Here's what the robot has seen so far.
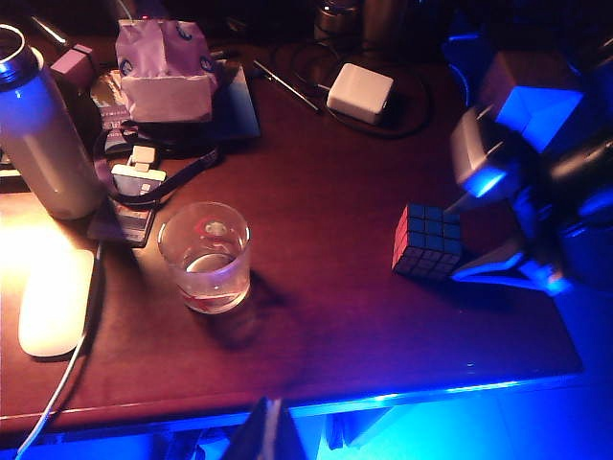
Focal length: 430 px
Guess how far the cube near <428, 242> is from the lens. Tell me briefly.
The camera is 448 mm from the cube near <428, 242>.
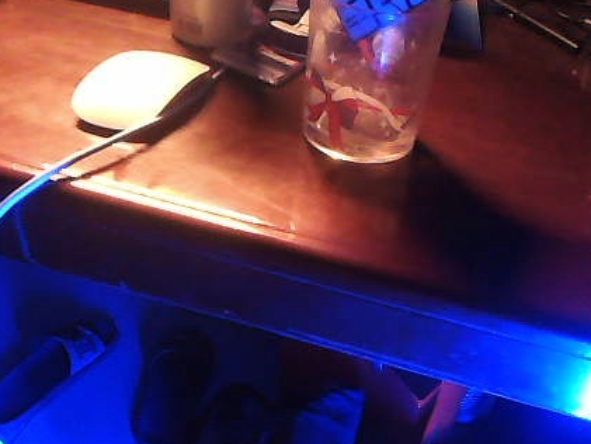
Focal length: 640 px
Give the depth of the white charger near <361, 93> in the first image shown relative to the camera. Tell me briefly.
Roughly 615 mm.
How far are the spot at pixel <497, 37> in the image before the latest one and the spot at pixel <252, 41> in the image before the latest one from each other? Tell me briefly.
About 402 mm, straight-line.
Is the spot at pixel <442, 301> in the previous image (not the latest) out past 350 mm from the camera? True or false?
true
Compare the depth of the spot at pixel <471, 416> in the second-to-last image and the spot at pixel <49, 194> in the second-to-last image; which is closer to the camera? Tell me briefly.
Should be the spot at pixel <49, 194> in the second-to-last image.
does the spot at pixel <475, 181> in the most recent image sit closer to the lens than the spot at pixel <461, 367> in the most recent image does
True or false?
false
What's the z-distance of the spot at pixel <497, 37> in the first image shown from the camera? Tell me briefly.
Approximately 720 mm.
